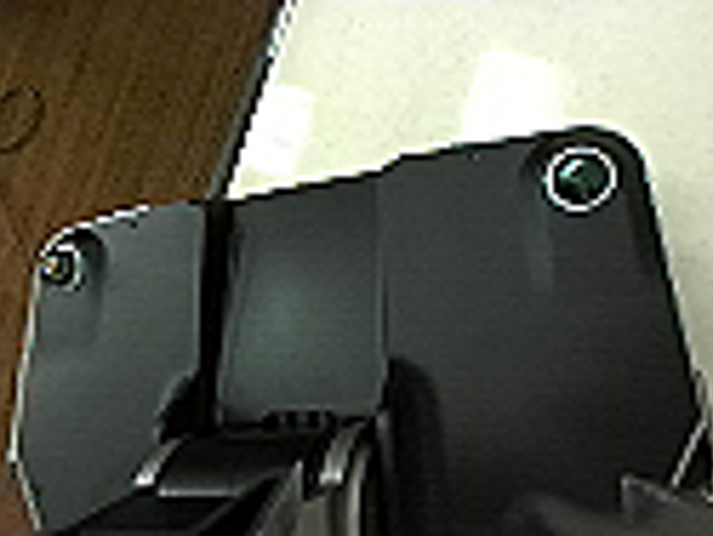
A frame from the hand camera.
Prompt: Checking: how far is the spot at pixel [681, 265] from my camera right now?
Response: It's roughly 60.7 centimetres from the lens.

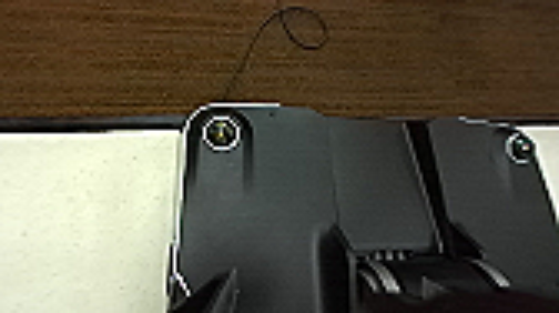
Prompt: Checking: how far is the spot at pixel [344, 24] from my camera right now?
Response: It's roughly 90.2 centimetres from the lens.

